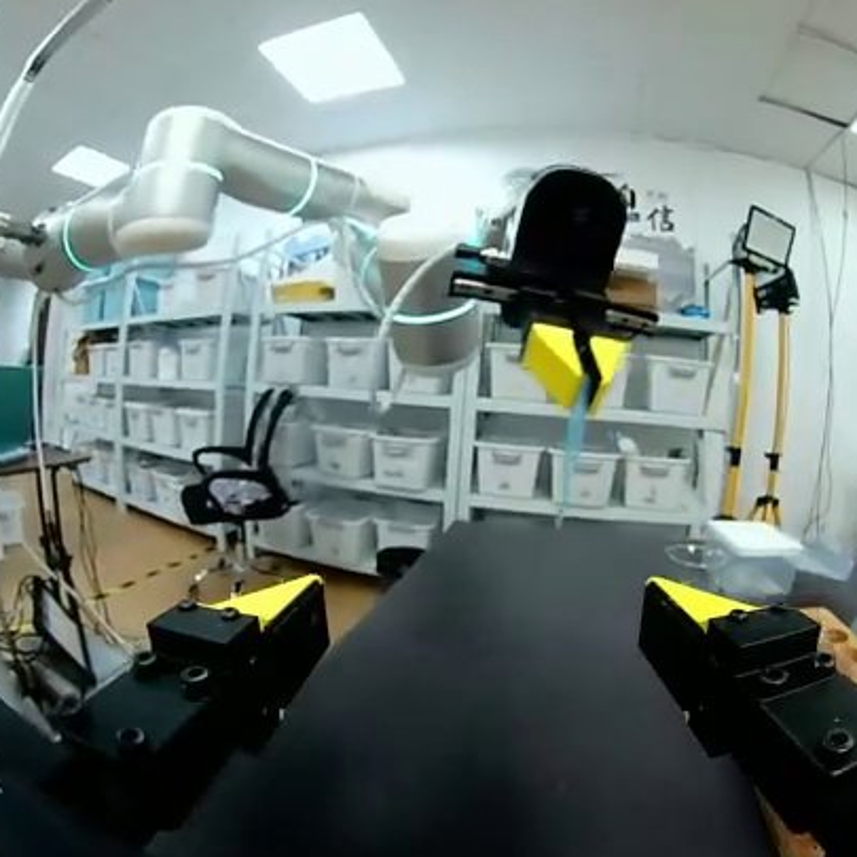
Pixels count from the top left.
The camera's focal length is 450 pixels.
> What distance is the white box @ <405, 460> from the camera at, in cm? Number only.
191.3
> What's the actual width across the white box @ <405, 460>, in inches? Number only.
11.2
